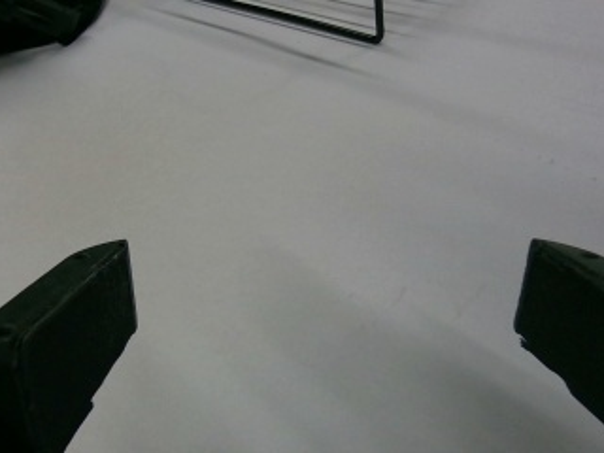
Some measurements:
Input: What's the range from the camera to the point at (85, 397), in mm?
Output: 69
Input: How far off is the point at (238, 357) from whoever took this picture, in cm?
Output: 13.8
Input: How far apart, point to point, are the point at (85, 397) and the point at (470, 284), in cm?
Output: 11.7
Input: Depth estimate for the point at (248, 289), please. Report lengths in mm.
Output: 153
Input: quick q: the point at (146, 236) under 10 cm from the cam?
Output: No
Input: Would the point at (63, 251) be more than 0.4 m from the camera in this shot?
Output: No
